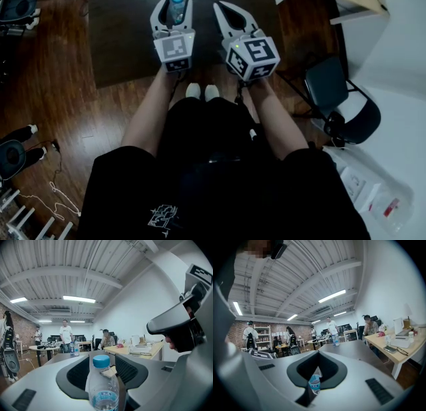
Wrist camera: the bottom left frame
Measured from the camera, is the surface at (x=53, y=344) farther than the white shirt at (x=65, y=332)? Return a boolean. false
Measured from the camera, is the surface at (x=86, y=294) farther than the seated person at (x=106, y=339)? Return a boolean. true
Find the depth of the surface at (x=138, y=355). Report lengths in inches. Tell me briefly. In this image, the depth of the surface at (x=138, y=355) is roughly 22.2 inches.
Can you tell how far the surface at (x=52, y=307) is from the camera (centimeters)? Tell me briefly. The camera sees the surface at (x=52, y=307) at a depth of 263.6 centimeters.
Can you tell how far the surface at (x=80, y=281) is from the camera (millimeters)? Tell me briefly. From where the picture was taken, the surface at (x=80, y=281) is about 1695 millimeters away.
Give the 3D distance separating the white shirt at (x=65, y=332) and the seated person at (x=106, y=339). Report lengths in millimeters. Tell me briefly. Between the white shirt at (x=65, y=332) and the seated person at (x=106, y=339), the distance is 1681 millimeters.
